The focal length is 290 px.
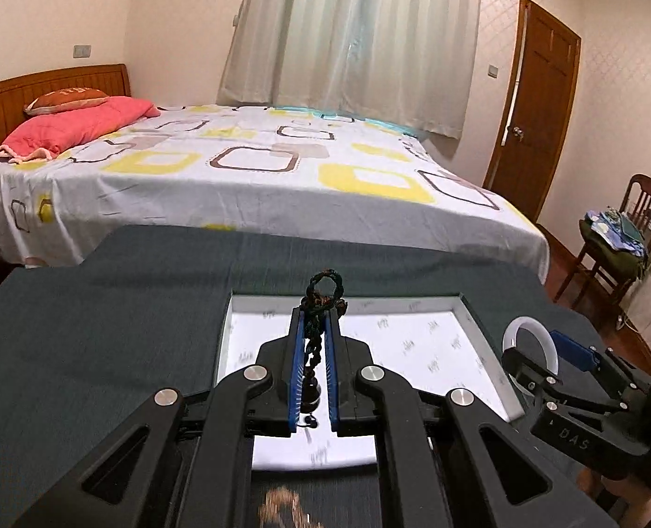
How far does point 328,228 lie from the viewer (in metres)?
0.556

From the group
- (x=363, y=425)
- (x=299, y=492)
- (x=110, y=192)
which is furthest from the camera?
(x=110, y=192)

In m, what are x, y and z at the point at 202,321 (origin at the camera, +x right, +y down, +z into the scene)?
(-0.150, 0.073, 0.325)

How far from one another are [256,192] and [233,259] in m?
0.154

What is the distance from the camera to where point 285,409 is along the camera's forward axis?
0.066m

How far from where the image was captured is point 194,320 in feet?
1.064

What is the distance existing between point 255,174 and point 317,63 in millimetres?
1356

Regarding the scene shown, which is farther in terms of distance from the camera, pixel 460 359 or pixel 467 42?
pixel 467 42

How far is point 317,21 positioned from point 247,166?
141.4cm

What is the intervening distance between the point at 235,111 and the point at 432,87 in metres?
1.263

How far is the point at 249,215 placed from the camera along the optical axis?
0.542 meters

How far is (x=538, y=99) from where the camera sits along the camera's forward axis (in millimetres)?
1526

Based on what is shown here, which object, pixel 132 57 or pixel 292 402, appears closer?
pixel 292 402

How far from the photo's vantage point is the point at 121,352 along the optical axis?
0.256 meters

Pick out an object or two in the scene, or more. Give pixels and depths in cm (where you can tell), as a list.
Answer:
- white-lined tray (408, 347): 34.0 cm
- dark braided bracelet (315, 342)

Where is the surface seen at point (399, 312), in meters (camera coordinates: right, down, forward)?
(0.103, 0.068, 0.386)

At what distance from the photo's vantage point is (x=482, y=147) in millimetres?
1834

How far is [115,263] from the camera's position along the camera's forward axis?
0.389m
